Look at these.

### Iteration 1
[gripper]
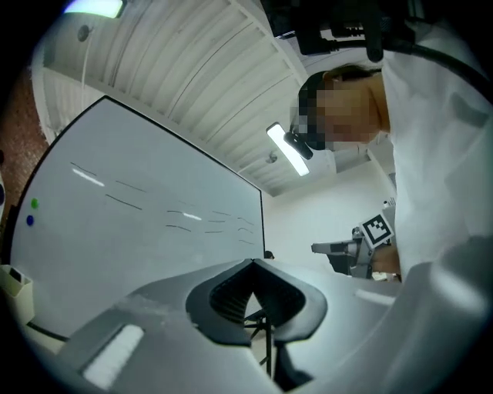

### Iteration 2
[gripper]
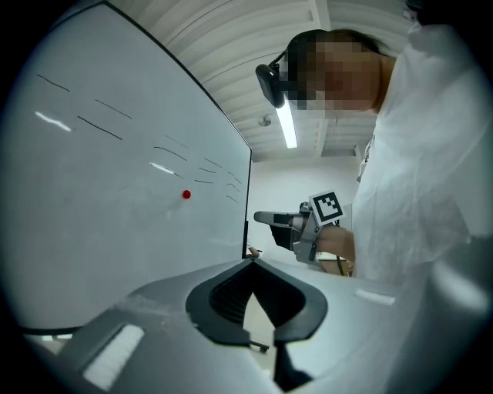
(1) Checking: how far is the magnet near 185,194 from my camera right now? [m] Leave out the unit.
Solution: 0.4
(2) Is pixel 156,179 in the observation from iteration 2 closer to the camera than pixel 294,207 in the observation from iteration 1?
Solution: Yes.
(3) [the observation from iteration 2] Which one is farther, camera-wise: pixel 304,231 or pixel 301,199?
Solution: pixel 301,199
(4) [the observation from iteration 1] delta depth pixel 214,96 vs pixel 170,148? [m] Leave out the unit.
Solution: 0.8
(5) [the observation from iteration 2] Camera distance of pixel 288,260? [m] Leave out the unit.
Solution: 2.2
